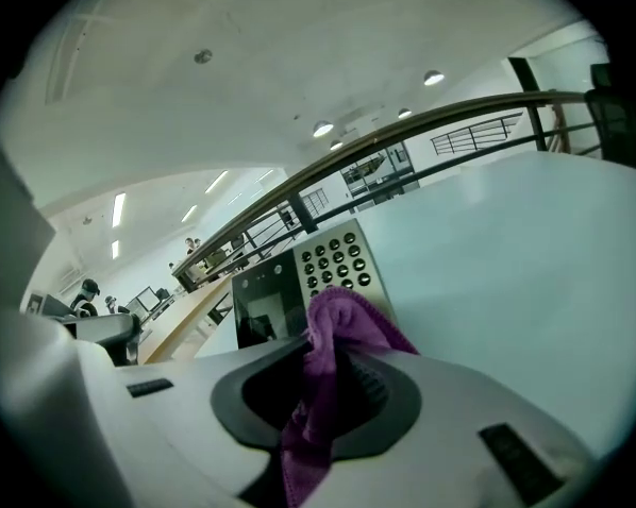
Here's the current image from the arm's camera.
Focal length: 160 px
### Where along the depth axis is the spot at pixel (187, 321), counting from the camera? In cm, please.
62.1 centimeters

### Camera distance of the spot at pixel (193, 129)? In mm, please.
1657 millimeters

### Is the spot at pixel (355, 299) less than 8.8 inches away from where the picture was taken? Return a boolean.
True

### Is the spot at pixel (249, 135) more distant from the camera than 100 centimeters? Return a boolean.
True

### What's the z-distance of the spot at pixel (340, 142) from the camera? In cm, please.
532.4 centimeters

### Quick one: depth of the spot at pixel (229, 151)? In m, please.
2.461 meters

